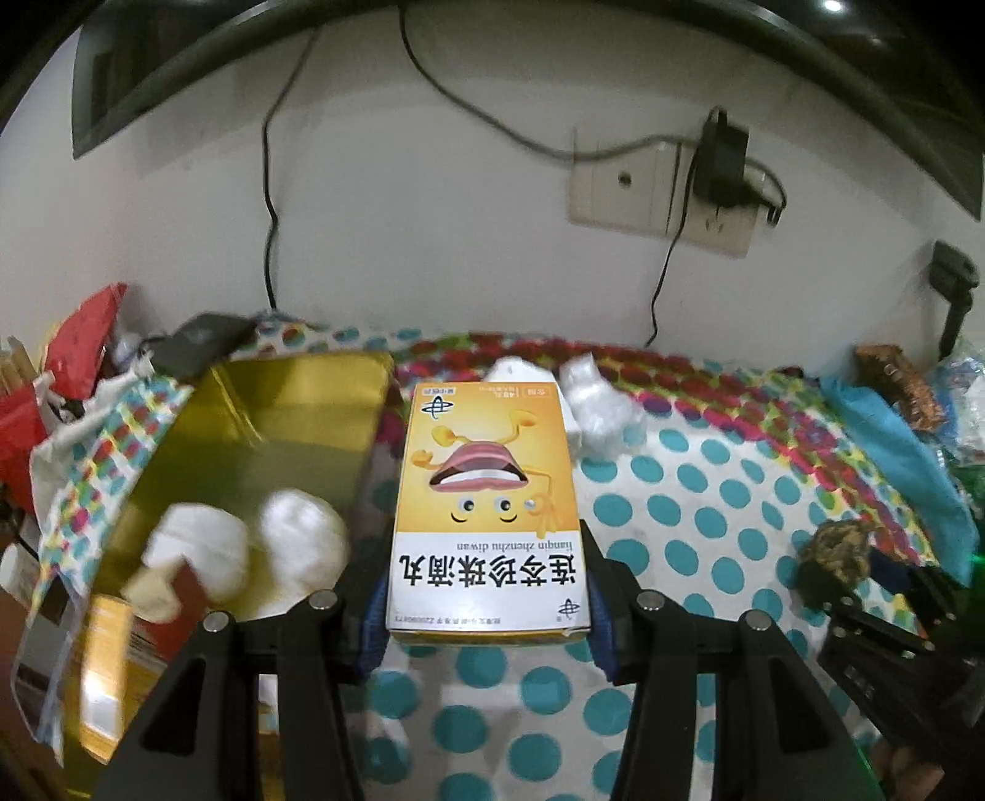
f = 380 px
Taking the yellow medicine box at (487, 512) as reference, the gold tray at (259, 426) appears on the left side in the photo.
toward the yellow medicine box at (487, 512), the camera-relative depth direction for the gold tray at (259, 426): closer
